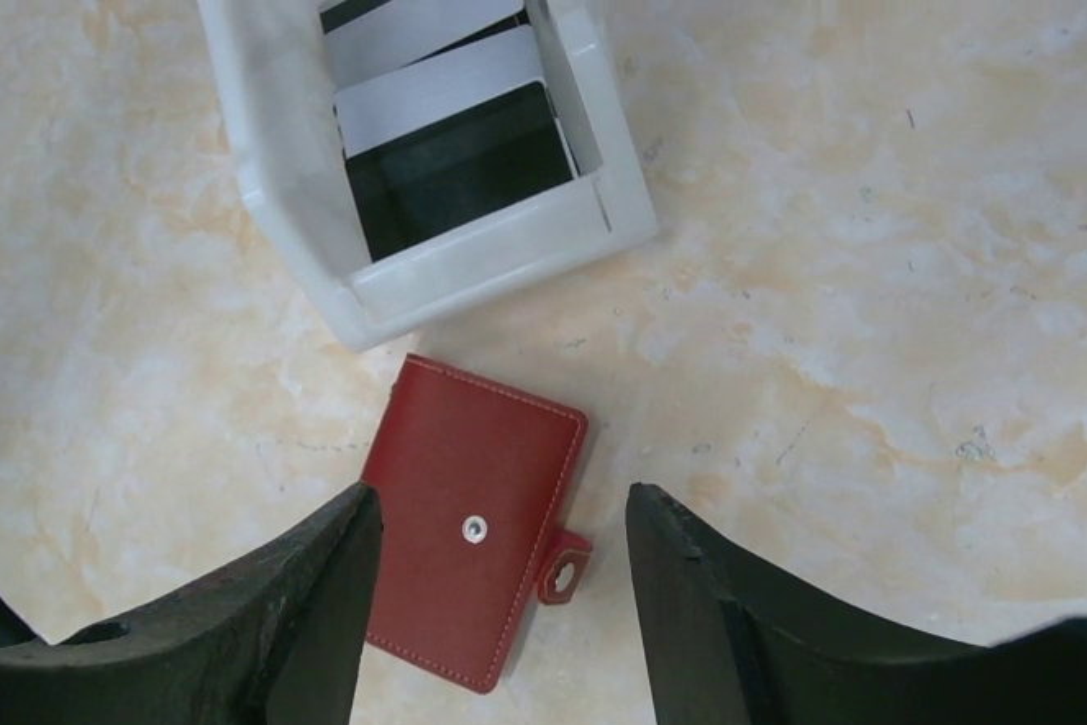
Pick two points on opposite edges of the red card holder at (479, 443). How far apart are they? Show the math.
Actual size ≈ 10.3 cm
Edges: (423, 668), (518, 391)
Size in pixels = √((518 - 423)² + (668 - 391)²) = 293 px
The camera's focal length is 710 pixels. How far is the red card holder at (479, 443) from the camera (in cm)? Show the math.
Depth = focal length · actual size / size in pixels = 710 · 10.3 / 293 = 25.0 cm
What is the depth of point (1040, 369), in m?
0.229
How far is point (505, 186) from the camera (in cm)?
27.0
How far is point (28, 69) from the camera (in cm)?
36.7
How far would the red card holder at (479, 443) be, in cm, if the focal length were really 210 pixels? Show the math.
Depth = focal length · actual size / size in pixels = 210 · 10.3 / 293 = 7.4 cm
